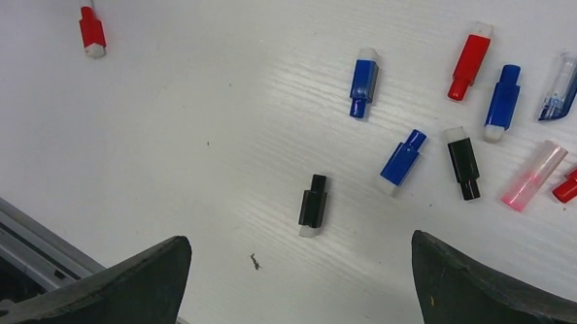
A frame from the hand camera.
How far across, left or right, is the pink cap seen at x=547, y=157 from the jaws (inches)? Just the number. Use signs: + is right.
4.9

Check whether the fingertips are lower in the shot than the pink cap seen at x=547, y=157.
yes

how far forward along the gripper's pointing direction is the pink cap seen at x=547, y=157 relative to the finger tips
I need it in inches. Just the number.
2.3

